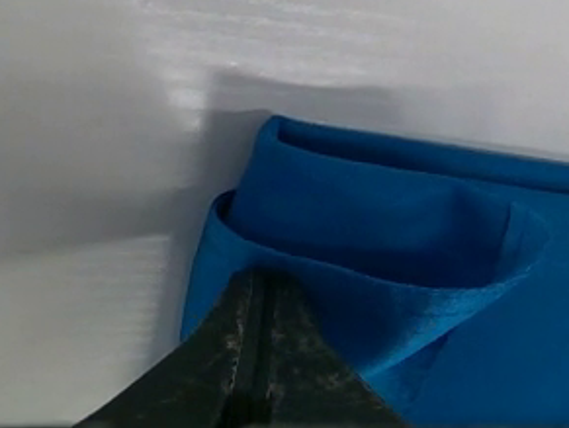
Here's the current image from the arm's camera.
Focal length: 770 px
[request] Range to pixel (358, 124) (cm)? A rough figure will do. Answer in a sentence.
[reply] Pixel (358, 124) lies at roughly 17 centimetres from the camera.
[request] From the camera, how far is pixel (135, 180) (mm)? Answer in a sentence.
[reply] The z-distance from the camera to pixel (135, 180) is 152 millimetres.
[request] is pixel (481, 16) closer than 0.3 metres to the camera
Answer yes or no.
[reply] Yes.
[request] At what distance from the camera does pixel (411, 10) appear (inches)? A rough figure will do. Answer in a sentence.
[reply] Looking through the camera, pixel (411, 10) is about 6 inches away.
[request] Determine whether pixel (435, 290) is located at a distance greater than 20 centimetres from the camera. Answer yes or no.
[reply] No.
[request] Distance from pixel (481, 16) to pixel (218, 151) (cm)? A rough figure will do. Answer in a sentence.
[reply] The vector from pixel (218, 151) to pixel (481, 16) has a length of 6 centimetres.
